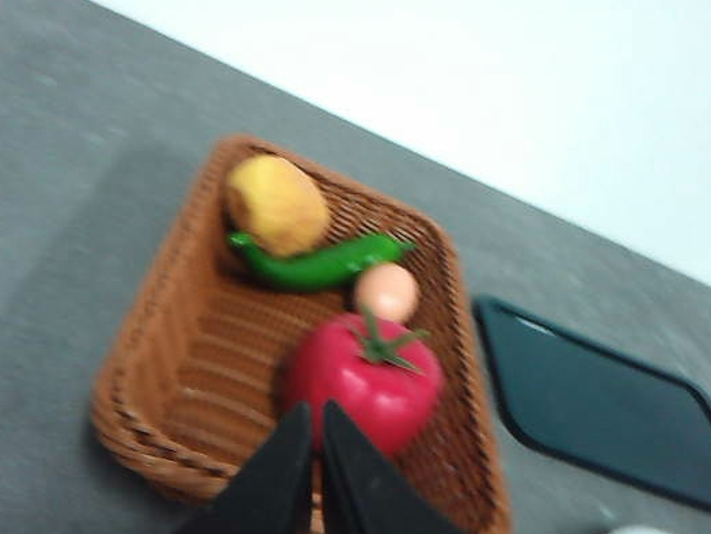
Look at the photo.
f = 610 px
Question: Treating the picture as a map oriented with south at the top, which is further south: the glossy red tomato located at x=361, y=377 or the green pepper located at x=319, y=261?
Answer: the green pepper

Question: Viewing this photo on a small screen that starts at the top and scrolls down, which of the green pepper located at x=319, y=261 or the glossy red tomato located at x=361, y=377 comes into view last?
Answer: the glossy red tomato

